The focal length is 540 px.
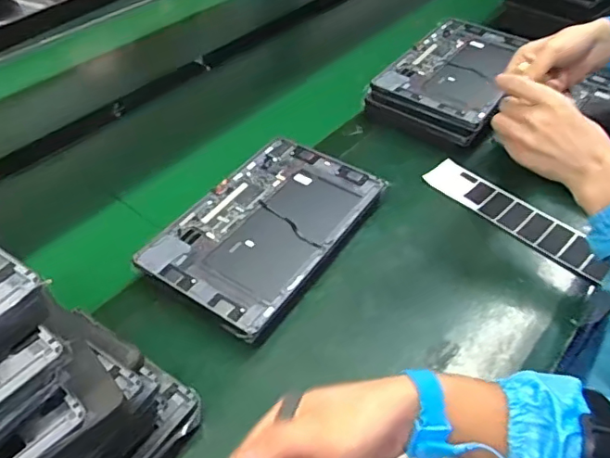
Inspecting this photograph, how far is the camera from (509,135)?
53.3 centimetres

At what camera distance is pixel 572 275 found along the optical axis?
565 mm

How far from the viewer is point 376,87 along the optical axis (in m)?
0.729

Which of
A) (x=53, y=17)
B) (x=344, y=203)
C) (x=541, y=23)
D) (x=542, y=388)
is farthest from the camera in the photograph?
(x=53, y=17)

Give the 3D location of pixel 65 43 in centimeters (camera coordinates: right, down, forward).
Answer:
(-53.7, -41.8, 121.7)

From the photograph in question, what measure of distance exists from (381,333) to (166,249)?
0.243 m

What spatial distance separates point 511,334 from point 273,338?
0.229 meters

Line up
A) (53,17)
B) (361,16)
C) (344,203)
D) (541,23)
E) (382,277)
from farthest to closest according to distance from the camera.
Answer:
(361,16)
(53,17)
(541,23)
(344,203)
(382,277)

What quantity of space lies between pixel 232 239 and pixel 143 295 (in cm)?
10.7

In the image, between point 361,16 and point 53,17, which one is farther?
point 361,16

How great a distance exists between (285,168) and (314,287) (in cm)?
17.1

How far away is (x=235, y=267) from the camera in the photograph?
0.572 m

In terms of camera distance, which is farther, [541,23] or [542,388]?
[541,23]

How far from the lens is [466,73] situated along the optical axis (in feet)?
2.409

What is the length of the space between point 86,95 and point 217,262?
1.076 m

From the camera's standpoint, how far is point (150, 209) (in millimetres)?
700

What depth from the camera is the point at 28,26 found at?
1027 mm

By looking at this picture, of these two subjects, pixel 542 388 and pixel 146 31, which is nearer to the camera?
pixel 542 388

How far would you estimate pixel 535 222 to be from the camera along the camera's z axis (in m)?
0.622

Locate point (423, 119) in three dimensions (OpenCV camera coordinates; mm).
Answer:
(160, -148, 708)

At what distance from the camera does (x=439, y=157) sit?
2.260 ft

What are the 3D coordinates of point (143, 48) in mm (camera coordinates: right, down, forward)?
(-433, -485, 1443)

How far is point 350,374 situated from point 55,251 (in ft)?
1.219
